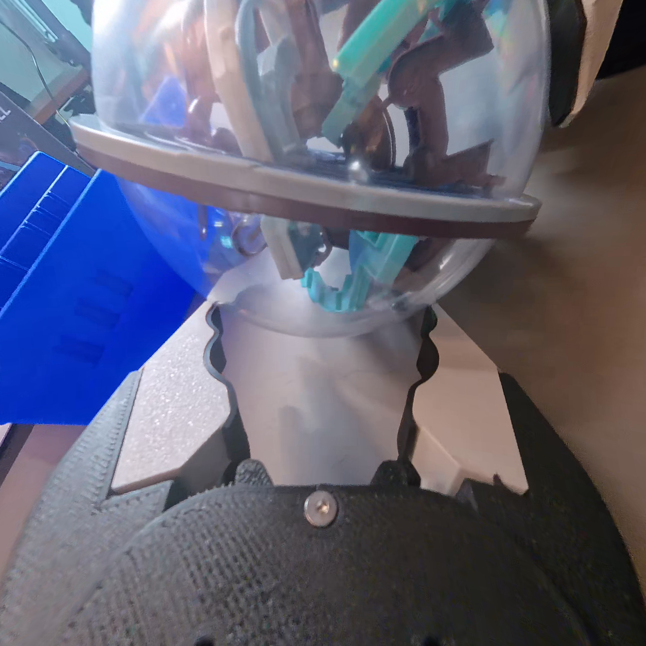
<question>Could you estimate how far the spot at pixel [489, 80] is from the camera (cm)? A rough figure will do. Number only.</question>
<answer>6</answer>
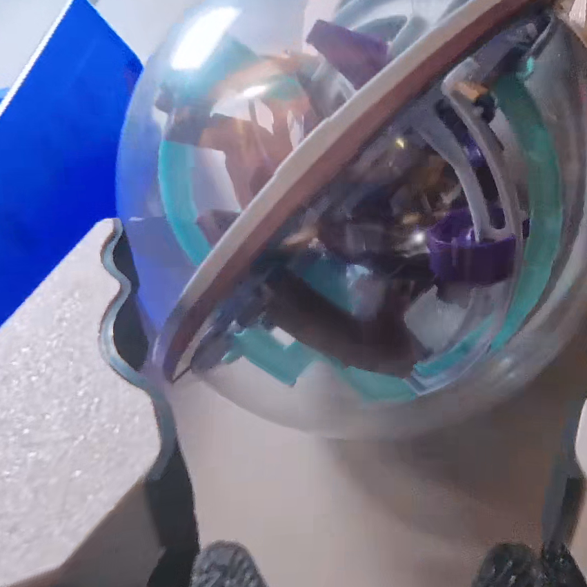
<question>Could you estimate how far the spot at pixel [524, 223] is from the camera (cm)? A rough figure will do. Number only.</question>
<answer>12</answer>
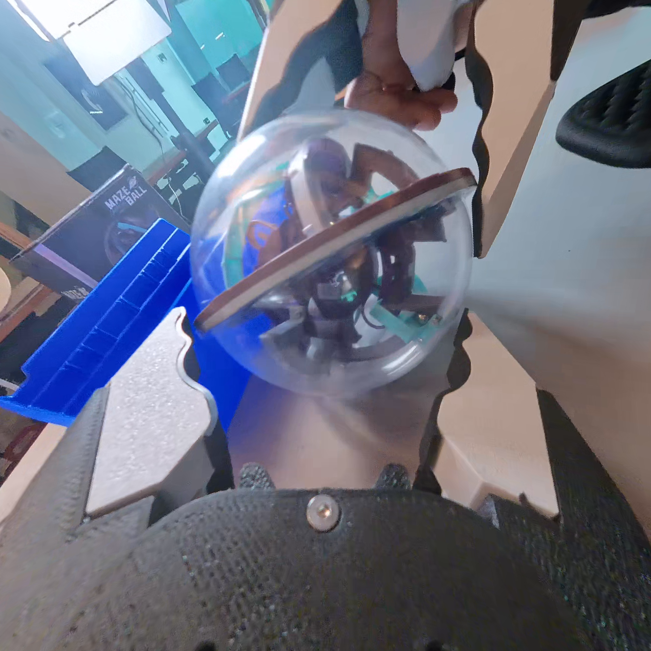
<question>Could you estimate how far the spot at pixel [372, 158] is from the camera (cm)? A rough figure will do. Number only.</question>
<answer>11</answer>
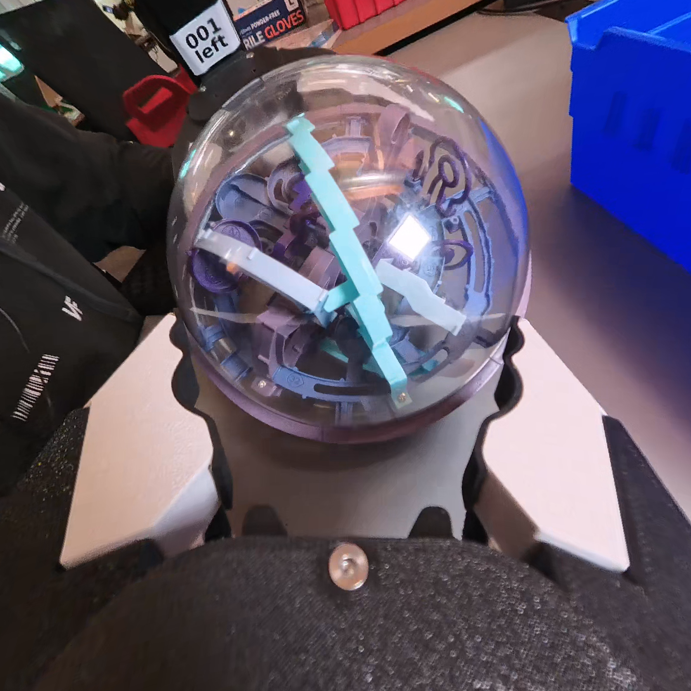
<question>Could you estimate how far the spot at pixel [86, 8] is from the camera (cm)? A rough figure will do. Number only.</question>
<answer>99</answer>
